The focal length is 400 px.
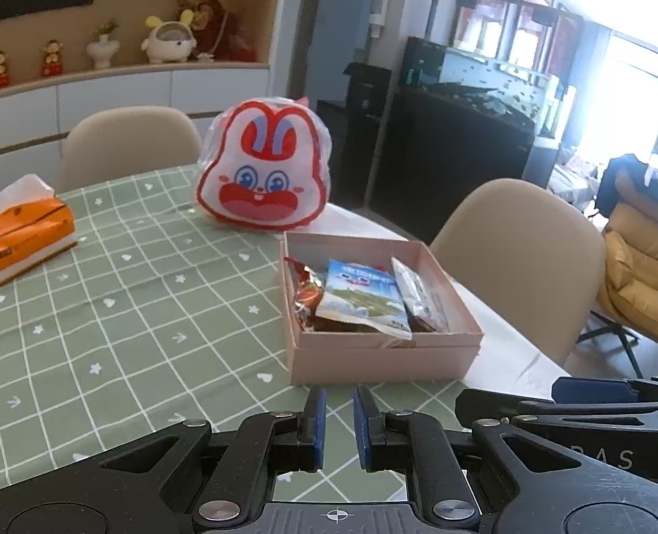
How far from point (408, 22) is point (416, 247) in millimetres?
2293

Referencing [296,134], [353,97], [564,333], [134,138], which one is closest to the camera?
[296,134]

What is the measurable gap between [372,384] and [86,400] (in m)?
0.29

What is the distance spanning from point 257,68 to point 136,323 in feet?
4.56

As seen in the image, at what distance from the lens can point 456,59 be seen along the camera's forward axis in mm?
2196

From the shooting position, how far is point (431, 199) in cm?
242.5

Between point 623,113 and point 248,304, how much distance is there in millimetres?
4629

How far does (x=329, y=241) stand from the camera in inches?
20.77

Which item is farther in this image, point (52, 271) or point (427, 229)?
point (427, 229)

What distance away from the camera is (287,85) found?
10.522 ft

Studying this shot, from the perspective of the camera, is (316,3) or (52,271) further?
(316,3)

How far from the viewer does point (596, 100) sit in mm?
3400

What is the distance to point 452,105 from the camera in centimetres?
212.5

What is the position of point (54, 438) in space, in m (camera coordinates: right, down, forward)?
(-0.249, 0.148, 0.271)

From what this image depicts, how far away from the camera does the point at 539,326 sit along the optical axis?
750 millimetres

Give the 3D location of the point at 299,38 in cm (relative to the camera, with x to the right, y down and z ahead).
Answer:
(-25.6, -197.5, 301.3)

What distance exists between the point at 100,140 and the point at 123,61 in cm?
73.4

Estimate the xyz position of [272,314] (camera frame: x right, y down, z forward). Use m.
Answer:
(-0.069, 0.057, 0.474)

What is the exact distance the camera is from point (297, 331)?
361mm

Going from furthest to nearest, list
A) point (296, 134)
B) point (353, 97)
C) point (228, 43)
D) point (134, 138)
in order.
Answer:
point (353, 97) → point (228, 43) → point (134, 138) → point (296, 134)

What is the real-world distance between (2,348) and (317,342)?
1.206ft

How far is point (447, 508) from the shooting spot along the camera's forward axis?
5.7 cm

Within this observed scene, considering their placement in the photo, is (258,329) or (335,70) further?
(335,70)
